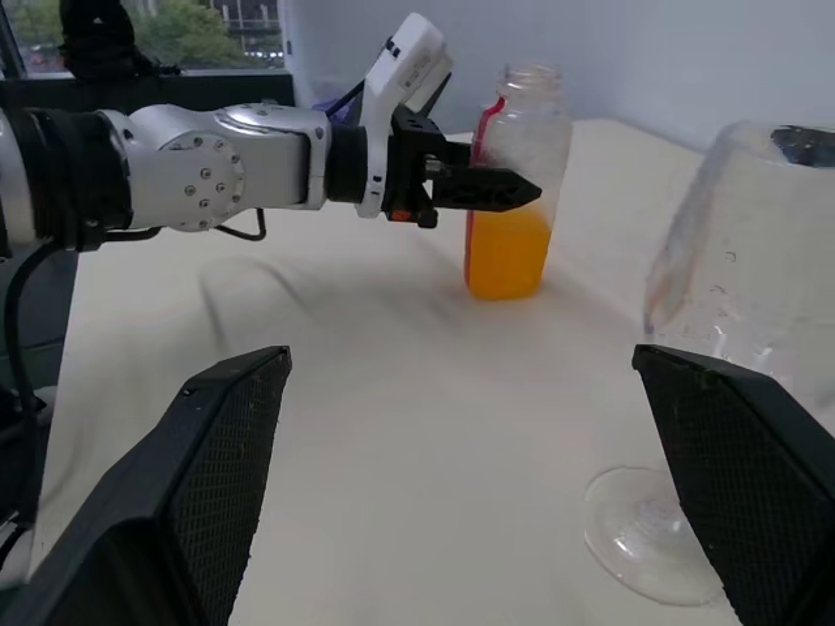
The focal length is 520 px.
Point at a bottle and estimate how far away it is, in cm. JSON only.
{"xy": [523, 136], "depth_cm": 31.1}
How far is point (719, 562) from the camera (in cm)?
7.6
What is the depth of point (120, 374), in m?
0.312
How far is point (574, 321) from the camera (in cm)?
36.8
